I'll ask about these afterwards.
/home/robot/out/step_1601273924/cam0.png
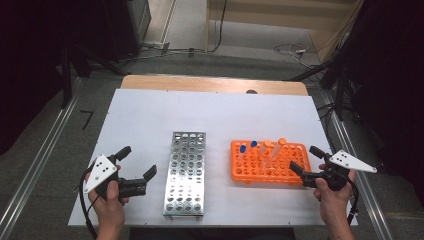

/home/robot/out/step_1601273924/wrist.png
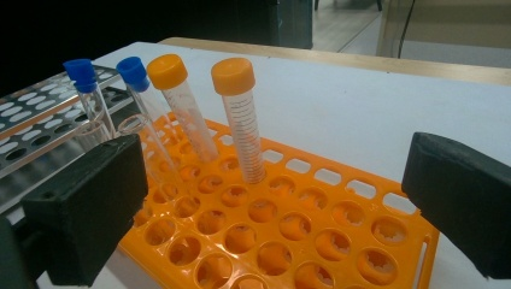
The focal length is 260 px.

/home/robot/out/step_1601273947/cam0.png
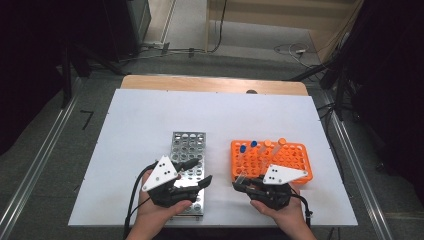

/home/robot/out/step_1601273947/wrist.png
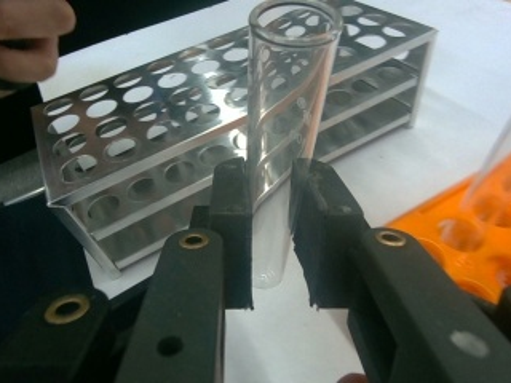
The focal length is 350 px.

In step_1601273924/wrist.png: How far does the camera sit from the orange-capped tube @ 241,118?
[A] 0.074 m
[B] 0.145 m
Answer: B
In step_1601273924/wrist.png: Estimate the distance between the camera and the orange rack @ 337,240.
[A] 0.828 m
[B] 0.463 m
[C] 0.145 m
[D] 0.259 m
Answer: C
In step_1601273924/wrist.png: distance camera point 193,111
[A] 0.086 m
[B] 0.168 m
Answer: B
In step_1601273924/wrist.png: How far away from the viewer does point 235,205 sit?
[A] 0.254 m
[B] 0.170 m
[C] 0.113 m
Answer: B
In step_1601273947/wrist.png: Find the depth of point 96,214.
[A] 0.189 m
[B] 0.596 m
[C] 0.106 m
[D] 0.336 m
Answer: A
